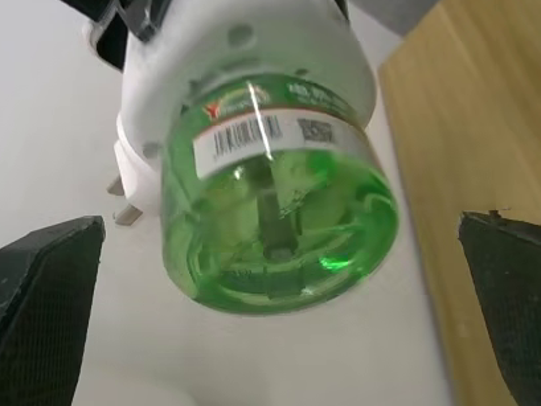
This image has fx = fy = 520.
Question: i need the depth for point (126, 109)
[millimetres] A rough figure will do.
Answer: 122 mm

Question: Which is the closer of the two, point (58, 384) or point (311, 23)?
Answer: Point (58, 384)

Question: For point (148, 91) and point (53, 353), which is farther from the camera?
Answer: Point (148, 91)

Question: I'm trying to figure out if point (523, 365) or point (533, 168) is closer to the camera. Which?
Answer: Point (523, 365)

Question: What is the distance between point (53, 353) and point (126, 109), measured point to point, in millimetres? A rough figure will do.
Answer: 66 mm

